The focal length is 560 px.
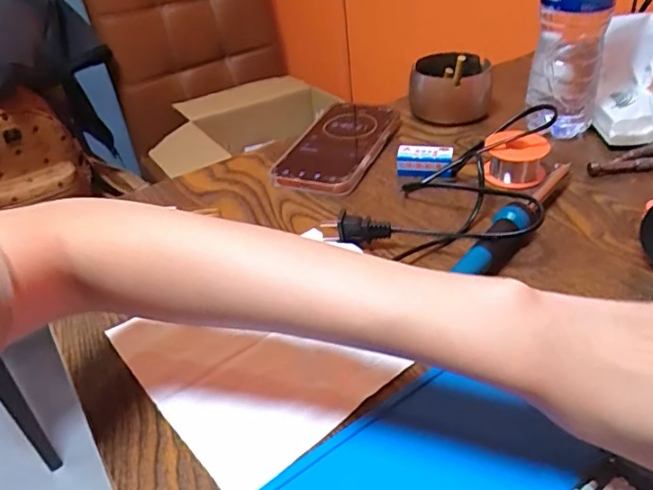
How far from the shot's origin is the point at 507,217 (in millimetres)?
401

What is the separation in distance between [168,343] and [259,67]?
1.143m

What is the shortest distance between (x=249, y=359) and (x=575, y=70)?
1.242ft

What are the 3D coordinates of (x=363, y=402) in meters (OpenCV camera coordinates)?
(0.021, 0.087, 0.307)

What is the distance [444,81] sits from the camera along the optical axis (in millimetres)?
577

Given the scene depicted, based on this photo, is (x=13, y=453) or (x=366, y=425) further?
(x=13, y=453)

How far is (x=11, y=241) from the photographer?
26.3 cm

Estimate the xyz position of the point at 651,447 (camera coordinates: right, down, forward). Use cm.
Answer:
(12.7, 7.9, 21.2)

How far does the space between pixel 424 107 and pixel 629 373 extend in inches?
17.27

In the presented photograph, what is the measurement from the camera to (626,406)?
8.28 inches

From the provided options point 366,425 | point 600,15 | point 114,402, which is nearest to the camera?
point 366,425

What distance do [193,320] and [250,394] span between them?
70mm

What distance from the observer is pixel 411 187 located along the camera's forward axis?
1.583 feet

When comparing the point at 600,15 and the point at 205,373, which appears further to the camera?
the point at 600,15

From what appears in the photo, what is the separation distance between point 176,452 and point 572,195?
1.186ft

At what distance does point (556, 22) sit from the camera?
470mm

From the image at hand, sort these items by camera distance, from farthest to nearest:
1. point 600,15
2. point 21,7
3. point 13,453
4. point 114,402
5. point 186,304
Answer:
point 13,453 → point 21,7 → point 600,15 → point 114,402 → point 186,304

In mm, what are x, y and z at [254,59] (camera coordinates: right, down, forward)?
(-173, -447, 1372)

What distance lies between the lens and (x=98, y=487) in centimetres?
120.0

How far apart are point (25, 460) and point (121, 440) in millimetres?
1105

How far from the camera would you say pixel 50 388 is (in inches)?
60.49

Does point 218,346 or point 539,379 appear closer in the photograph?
point 539,379

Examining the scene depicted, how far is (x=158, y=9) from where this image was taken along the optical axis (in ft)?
4.083
